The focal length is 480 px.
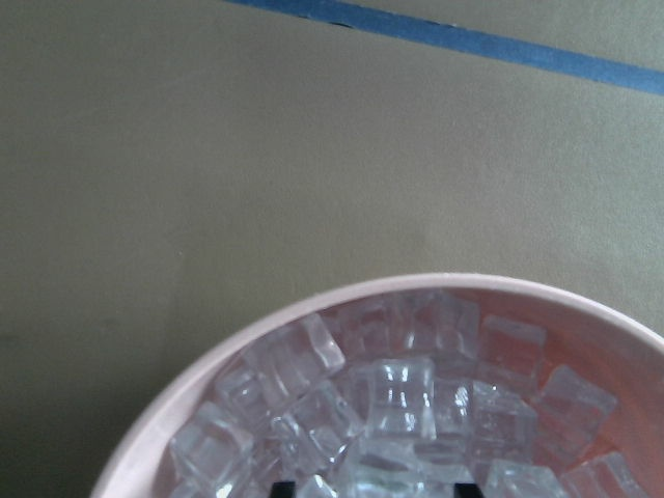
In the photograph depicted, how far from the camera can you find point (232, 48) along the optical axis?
8.40 inches

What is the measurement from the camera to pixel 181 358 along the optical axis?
0.223 meters

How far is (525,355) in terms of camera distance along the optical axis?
6.87 inches

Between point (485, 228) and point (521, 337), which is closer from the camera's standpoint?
point (521, 337)

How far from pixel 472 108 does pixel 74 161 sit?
0.181 meters

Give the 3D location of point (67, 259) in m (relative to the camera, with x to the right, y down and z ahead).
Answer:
(-0.121, 0.006, 0.218)

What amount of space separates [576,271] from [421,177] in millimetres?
85

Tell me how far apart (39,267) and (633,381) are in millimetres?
243

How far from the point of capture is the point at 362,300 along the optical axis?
163 millimetres

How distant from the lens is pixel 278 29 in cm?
21.3

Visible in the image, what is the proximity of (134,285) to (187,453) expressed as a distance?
0.288ft

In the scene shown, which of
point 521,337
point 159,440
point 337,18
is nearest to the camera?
point 159,440

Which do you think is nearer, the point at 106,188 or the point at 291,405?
the point at 291,405

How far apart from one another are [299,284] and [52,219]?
0.378ft

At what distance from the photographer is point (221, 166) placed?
0.712 feet

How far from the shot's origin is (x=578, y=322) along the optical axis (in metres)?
0.141

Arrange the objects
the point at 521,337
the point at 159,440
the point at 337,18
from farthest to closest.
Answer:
the point at 337,18
the point at 521,337
the point at 159,440

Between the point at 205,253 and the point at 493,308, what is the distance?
0.417 feet

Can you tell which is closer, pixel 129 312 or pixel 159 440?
pixel 159 440

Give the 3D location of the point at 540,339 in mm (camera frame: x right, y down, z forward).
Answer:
(75, 33, 173)

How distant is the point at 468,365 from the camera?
171 millimetres

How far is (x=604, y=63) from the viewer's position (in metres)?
0.219

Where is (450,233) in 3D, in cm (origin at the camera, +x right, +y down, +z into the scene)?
(5.5, -0.6, 22.3)
